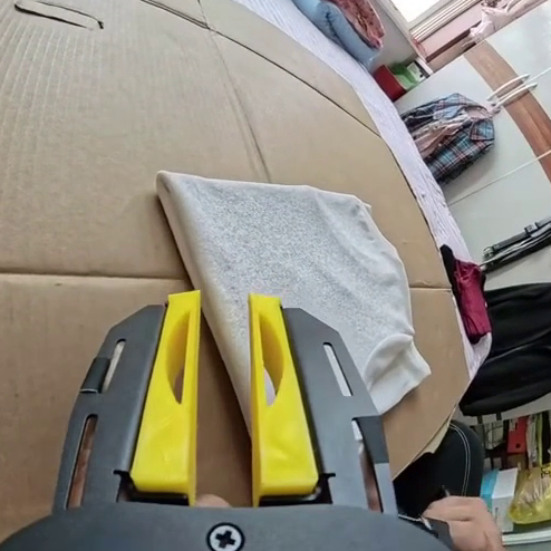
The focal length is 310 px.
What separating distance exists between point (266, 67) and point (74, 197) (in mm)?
744

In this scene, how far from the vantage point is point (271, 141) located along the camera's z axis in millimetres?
596

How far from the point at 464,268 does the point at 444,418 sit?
3.228 ft

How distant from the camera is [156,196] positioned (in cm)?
34.1

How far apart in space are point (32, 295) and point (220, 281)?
17.7cm

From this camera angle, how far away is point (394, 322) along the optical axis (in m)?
0.574

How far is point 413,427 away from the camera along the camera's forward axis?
1.961ft

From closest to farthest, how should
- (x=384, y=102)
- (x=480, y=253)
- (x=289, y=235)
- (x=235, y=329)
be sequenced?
1. (x=235, y=329)
2. (x=289, y=235)
3. (x=384, y=102)
4. (x=480, y=253)

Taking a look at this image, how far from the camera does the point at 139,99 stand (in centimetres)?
38.9

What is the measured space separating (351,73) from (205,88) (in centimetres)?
171.3

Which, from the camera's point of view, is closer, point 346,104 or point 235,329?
point 235,329

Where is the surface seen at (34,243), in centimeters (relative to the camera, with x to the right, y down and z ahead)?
(-20.7, -3.2, 22.0)

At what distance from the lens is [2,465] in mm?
140

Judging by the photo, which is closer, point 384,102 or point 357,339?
point 357,339

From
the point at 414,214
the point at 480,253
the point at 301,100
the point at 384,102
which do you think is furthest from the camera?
the point at 480,253

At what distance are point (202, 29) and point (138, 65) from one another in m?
0.351

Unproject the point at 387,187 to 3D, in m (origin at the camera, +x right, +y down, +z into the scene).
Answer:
(0.390, -0.299, 1.044)

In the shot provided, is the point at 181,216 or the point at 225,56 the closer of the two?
the point at 181,216

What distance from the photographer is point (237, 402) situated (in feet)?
1.020

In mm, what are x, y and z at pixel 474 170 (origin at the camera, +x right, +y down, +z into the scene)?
(2018, -1051, 2773)

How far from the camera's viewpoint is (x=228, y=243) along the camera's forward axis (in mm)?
348

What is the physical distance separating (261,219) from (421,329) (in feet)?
1.904

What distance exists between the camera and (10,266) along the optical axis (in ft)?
0.650
